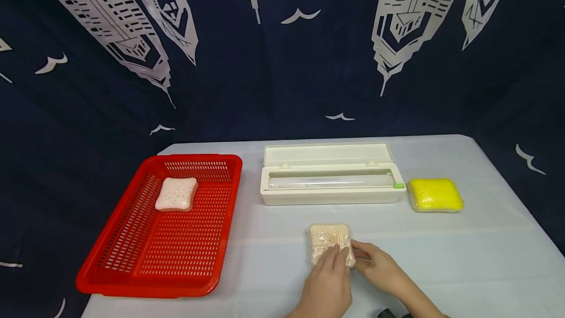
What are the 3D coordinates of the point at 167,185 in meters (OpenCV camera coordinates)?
(-0.312, 0.078, 0.610)

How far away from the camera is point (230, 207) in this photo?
1.614 feet

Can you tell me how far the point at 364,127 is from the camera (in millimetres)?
707

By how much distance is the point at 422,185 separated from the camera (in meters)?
0.551

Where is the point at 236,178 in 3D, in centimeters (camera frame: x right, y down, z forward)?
(-11.3, 5.4, 55.1)

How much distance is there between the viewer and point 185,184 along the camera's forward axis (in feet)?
1.992

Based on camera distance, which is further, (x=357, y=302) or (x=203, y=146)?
(x=203, y=146)

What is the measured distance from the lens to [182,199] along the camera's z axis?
58.2 centimetres

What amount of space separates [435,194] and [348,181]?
7.87 inches

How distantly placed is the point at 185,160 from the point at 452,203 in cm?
67.6

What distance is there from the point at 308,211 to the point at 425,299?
29.9 centimetres

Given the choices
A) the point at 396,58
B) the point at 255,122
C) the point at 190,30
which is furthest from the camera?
the point at 255,122

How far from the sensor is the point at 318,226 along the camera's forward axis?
1.659 feet

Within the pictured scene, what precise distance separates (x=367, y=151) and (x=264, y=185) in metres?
0.290

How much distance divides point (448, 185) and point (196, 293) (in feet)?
1.952

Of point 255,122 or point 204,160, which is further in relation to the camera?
point 255,122

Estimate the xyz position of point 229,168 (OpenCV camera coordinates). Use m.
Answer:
(-0.138, 0.029, 0.592)

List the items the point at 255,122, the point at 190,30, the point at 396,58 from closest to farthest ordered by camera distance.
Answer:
1. the point at 190,30
2. the point at 396,58
3. the point at 255,122

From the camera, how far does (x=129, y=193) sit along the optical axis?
20.96 inches

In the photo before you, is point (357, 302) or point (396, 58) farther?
point (396, 58)

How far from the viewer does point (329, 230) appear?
49.8 centimetres

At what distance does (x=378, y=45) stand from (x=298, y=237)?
0.519 m

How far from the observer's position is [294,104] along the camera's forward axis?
24.86 inches
